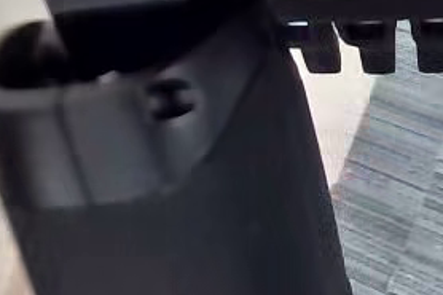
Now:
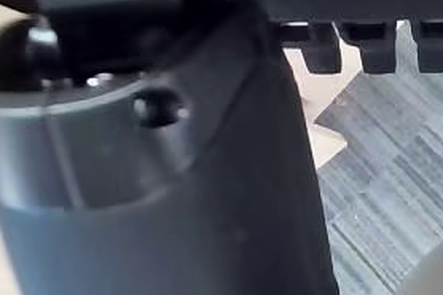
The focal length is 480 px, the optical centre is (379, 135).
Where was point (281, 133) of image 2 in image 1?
on the gripper
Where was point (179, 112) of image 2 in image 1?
moved
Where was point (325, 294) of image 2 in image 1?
on the gripper
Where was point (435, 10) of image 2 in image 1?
on the gripper
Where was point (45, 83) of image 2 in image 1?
on the gripper
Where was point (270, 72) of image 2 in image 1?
on the gripper
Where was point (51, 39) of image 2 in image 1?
on the gripper
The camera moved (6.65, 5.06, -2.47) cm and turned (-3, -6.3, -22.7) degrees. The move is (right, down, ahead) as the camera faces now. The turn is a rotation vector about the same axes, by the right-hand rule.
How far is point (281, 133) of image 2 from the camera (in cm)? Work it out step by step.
Same point in image 1: it moves with the camera, so can't triangulate
Depth by eye ≈ 6.7 cm
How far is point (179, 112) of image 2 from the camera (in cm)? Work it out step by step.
Same point in image 1: it moved, so can't triangulate
Depth by eye ≈ 5.2 cm
